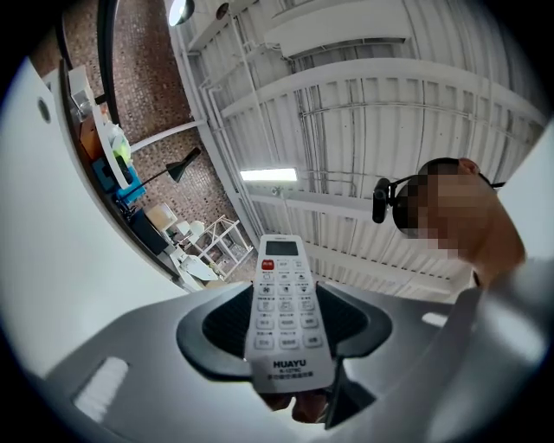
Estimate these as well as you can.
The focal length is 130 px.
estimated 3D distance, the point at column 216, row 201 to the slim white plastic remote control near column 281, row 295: 3.27 metres.
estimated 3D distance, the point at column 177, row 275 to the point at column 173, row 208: 2.29 metres.
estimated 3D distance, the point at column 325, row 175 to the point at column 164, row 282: 2.38 metres.
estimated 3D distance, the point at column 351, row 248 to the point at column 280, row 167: 2.43 metres.
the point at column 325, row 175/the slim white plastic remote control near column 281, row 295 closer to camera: The slim white plastic remote control near column 281, row 295.
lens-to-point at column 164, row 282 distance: 0.32 metres.
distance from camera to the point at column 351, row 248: 2.83 metres.
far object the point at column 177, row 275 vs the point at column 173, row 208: The point at column 173, row 208.
